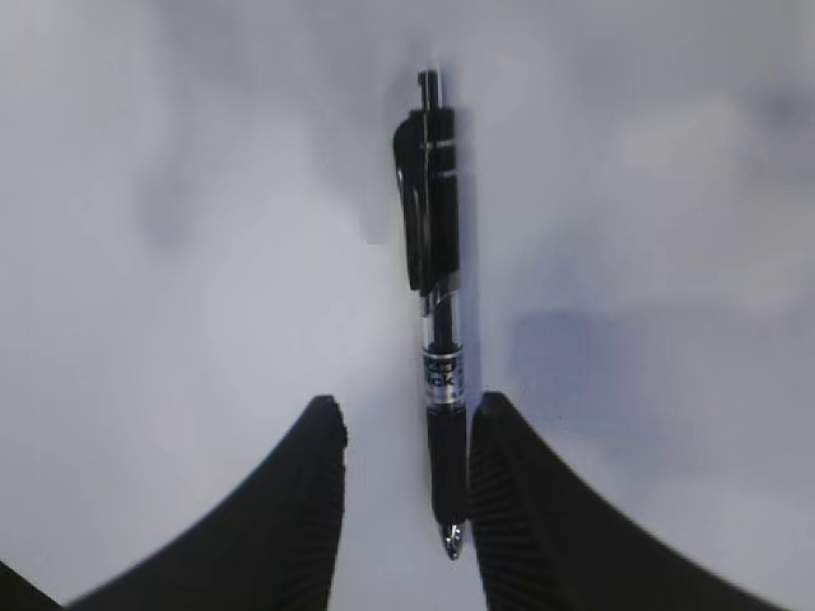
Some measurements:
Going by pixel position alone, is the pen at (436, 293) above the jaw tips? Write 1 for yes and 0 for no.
1
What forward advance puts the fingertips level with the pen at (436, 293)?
0.051 metres
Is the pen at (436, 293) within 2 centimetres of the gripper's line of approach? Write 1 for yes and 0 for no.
1
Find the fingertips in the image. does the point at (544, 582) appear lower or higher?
lower
